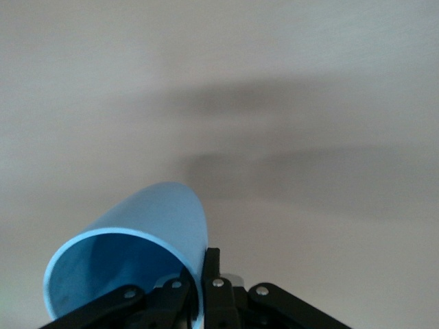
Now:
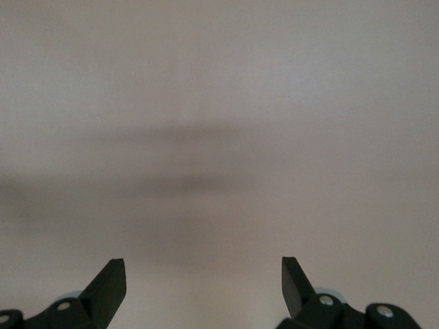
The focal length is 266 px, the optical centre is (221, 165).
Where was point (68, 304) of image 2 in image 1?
on the gripper
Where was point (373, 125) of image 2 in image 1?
out of view
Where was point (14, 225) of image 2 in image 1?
[3, 246]
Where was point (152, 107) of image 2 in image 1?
[131, 92]
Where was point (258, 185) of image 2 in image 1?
[311, 216]
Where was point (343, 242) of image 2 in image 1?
out of view
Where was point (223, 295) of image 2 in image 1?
out of view
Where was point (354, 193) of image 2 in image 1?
out of view
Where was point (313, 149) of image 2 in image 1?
[424, 154]
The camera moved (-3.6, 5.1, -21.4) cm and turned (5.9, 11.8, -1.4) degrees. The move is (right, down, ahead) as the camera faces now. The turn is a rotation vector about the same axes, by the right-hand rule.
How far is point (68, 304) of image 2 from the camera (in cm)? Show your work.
Same point in image 1: it moves with the camera, so can't triangulate
Depth by eye: about 10.4 cm
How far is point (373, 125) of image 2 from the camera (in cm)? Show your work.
Same point in image 1: out of view, so can't triangulate
Depth by eye: about 46.9 cm
